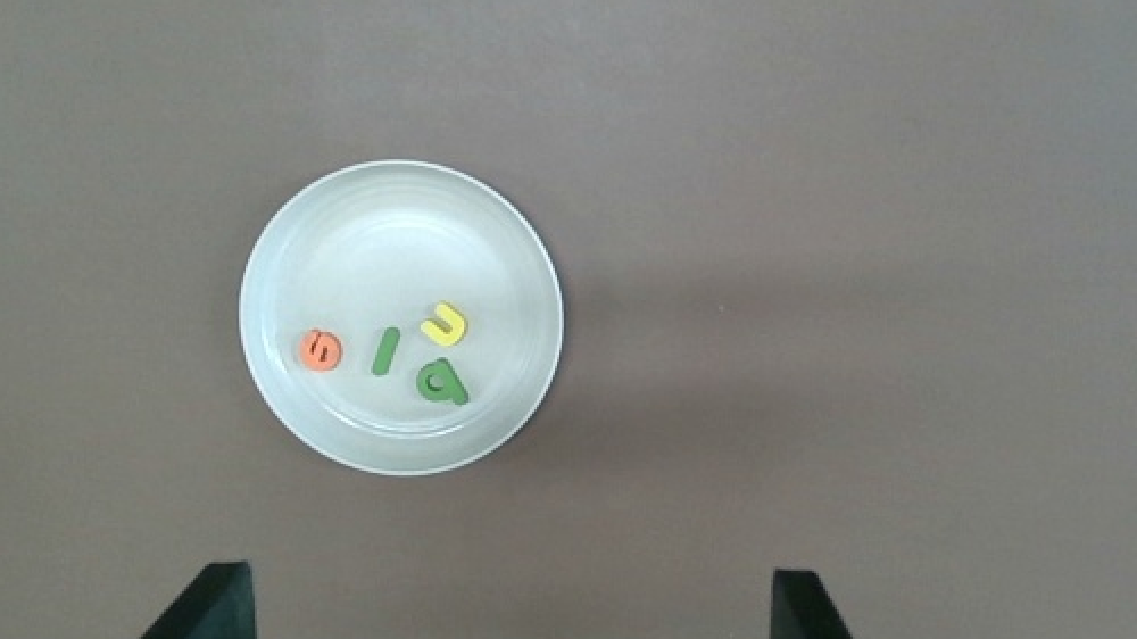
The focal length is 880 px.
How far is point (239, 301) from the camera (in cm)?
55.3
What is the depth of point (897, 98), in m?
0.551
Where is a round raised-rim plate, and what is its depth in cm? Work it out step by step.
Pixel: (399, 258)
Edges: (239, 317), (562, 317)
Span in the image = 562 - 239 = 323 px
Actual span ≈ 20.0 cm
Depth = focal length · actual span / span in the image = 880 · 20.0 / 323 = 54.5 cm
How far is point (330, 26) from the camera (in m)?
0.541
